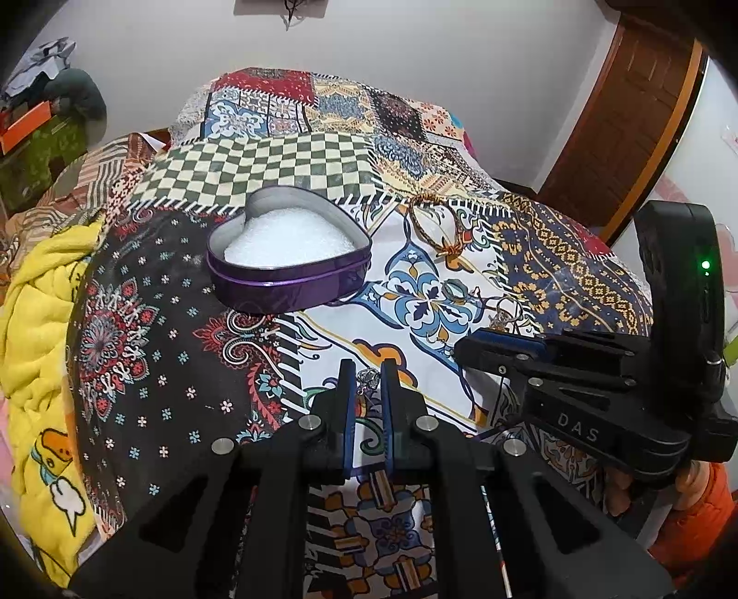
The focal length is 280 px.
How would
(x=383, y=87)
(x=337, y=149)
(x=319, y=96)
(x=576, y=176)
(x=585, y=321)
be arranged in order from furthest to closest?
(x=576, y=176), (x=383, y=87), (x=319, y=96), (x=337, y=149), (x=585, y=321)

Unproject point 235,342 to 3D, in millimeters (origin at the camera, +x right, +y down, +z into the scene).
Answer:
(-73, 25, 141)

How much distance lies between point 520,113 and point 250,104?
71.18 inches

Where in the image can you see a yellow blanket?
(42, 323)

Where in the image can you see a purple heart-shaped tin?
(288, 258)

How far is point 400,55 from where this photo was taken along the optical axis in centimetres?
103.1

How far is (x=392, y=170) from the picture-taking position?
0.272 meters

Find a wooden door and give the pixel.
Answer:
(637, 107)

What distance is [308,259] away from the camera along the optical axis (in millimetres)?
167

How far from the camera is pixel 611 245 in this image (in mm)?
964

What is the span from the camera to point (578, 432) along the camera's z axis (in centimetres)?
7.9

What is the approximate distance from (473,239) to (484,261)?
26 mm

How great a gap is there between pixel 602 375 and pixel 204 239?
266 mm

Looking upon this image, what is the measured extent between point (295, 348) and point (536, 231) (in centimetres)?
30.8

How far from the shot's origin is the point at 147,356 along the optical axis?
124 mm

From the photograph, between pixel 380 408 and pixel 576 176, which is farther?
pixel 576 176

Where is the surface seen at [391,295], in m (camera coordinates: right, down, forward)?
(0.014, -0.001, 0.190)

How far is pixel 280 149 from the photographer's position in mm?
257

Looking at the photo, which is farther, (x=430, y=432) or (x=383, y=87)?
(x=383, y=87)

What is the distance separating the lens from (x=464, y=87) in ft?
4.055
